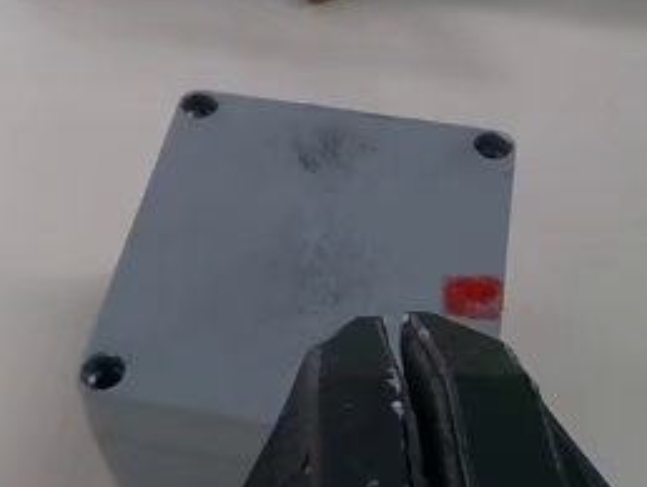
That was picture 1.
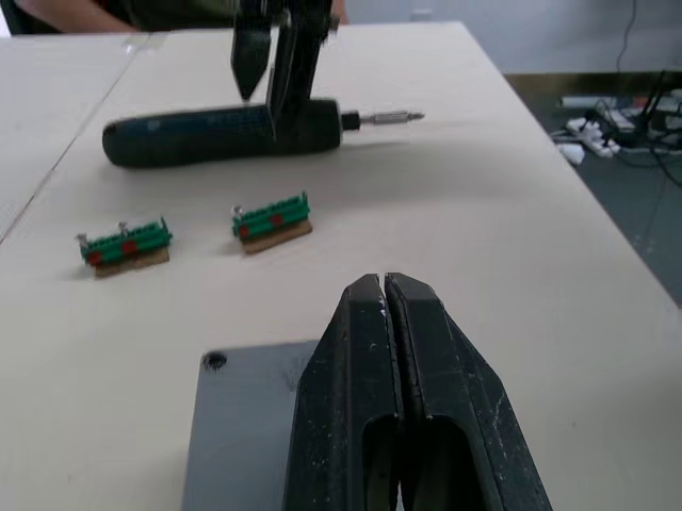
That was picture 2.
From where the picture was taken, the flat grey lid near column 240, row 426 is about 12 centimetres away.
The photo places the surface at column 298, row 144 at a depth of 31 centimetres.
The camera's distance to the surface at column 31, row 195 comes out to 30 centimetres.
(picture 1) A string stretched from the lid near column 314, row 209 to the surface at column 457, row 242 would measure 3 centimetres.
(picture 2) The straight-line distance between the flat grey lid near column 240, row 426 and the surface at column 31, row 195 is 28 centimetres.
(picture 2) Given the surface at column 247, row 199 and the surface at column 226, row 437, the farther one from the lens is the surface at column 247, row 199.
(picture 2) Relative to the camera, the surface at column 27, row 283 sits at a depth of 24 centimetres.
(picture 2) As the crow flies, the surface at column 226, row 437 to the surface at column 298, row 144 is 24 centimetres.
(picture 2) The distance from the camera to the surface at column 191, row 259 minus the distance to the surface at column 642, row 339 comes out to 4 centimetres.
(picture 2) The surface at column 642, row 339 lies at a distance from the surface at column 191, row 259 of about 25 centimetres.
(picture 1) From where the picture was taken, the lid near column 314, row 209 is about 19 centimetres away.
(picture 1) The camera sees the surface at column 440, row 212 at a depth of 20 centimetres.
